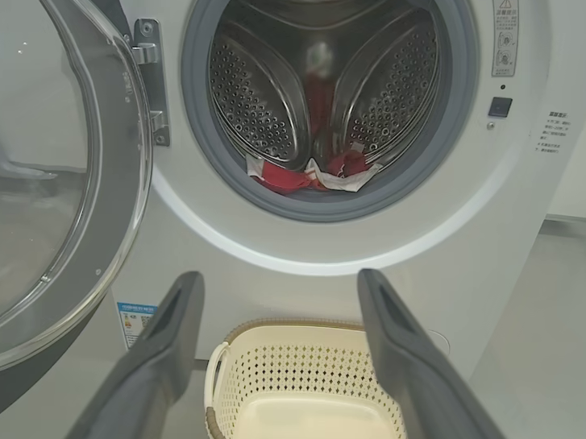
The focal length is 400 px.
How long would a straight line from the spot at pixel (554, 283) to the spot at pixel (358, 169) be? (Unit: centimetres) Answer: Approximately 83.1 centimeters
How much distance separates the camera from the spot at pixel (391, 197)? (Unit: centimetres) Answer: Approximately 51.3 centimeters
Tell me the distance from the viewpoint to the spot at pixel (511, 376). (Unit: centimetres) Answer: Approximately 74.2 centimeters
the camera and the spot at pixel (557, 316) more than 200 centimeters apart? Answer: Nope
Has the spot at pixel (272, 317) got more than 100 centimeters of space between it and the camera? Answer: Nope
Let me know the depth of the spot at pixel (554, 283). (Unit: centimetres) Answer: Approximately 105.1 centimeters
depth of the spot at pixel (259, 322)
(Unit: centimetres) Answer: Approximately 58.6 centimeters
